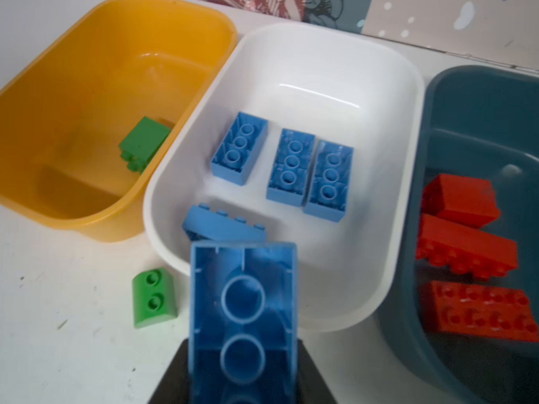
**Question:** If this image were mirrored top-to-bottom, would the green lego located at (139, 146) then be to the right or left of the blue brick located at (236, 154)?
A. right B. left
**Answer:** B.

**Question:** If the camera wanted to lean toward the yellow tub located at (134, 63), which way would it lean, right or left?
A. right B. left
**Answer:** B.

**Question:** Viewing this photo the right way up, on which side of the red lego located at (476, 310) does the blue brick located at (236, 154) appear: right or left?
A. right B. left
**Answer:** B.

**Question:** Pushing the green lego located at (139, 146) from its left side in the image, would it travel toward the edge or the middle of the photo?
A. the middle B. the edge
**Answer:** A.

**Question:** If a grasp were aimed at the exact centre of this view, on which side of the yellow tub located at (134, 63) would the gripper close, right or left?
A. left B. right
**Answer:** B.

